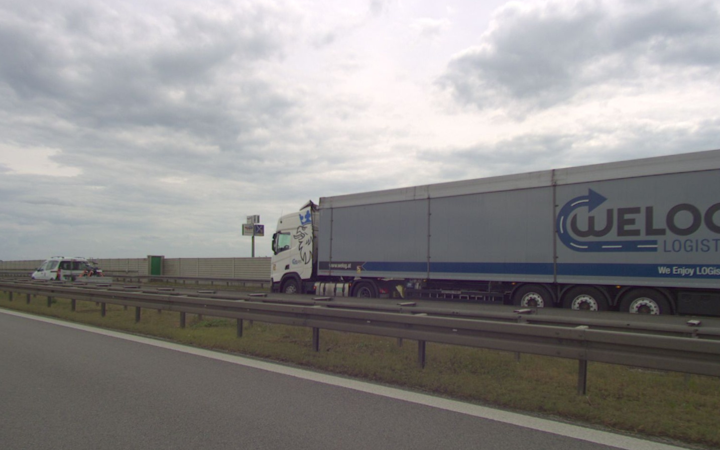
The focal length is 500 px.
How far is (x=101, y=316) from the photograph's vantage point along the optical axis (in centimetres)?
1335

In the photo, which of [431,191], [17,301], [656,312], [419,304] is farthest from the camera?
[17,301]

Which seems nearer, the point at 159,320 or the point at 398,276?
the point at 159,320

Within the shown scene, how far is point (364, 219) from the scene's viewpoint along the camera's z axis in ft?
62.1

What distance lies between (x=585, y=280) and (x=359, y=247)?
8171mm

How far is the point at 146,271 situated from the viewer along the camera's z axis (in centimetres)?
4467

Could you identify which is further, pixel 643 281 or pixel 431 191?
pixel 431 191

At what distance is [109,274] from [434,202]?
17131 mm

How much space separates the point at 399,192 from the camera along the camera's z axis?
53.4 feet

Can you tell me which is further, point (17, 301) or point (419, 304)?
point (17, 301)

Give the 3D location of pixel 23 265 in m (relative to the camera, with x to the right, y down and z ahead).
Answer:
(-45.52, 5.31, 66.62)

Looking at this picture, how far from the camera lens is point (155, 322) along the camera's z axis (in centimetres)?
1159

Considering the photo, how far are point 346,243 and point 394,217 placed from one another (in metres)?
2.18

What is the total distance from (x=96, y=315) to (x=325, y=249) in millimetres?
7841

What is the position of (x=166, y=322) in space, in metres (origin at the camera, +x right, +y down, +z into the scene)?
(-4.57, 2.24, 11.63)

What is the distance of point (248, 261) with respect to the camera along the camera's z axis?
119ft

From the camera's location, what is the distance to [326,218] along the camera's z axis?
18.5 meters

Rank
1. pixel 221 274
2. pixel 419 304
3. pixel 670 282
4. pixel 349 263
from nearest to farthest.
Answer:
pixel 419 304 < pixel 670 282 < pixel 349 263 < pixel 221 274

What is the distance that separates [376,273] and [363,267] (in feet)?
8.44

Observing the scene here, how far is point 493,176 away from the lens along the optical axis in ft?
46.6

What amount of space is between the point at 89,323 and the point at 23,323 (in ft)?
5.96

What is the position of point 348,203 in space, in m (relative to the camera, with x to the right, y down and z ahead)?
(-0.42, -0.76, 18.00)

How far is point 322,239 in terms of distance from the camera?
1833 centimetres
